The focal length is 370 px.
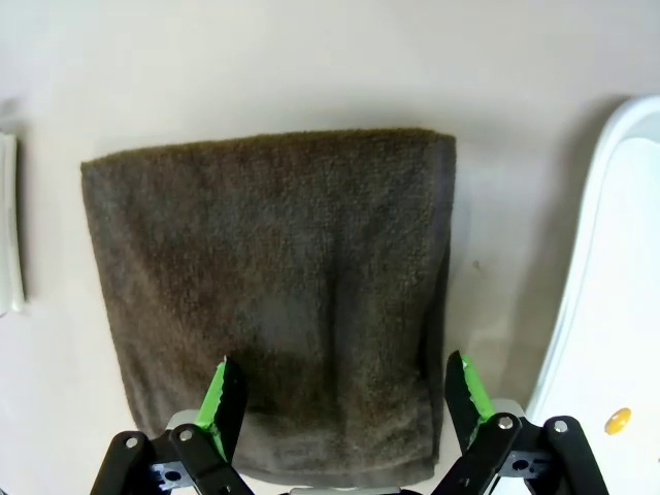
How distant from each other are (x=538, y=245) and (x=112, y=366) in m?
0.221

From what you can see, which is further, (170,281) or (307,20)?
(170,281)

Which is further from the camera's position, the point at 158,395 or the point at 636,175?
the point at 158,395

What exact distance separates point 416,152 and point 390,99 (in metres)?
0.026

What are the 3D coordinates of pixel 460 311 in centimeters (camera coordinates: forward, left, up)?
(14.6, -5.3, -2.3)

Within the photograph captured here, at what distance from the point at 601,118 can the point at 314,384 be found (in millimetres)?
165

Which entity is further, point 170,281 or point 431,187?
point 170,281

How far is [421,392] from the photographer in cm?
14.6

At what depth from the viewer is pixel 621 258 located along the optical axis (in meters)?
0.129

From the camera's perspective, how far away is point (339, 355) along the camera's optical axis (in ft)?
0.475

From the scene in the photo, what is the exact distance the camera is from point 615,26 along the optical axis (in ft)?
0.356

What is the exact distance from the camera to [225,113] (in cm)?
14.3

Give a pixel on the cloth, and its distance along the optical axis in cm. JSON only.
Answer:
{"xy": [279, 268], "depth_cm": 14.1}

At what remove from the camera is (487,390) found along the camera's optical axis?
15.2 centimetres

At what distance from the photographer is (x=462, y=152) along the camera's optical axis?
0.134 meters

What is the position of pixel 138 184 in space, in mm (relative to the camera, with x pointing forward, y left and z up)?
(147, 83, 31)

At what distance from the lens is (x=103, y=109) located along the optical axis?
0.495 ft

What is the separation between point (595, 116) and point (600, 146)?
0.033 metres
